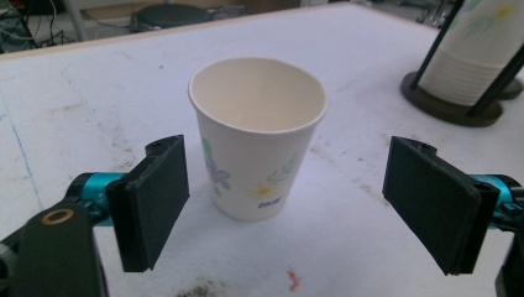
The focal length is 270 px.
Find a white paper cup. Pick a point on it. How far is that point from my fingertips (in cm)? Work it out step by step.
Where the fingertips would meet: at (284, 166), depth: about 11.4 cm
White paper cup: at (258, 100), depth: about 16.5 cm
Ahead = object depth - fingertip depth = 16.5 - 11.4 = 5.1 cm
Right of the fingertips: about -1.2 cm
Down from the fingertips: about -3.7 cm
Distance = sqrt(ahead^2 + right^2 + down^2) = sqrt(5.1^2 + (-1.2)^2 + (-3.7)^2) = 6.4 cm
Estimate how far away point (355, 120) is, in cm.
26.9
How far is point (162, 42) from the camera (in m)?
0.366
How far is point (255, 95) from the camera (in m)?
0.164
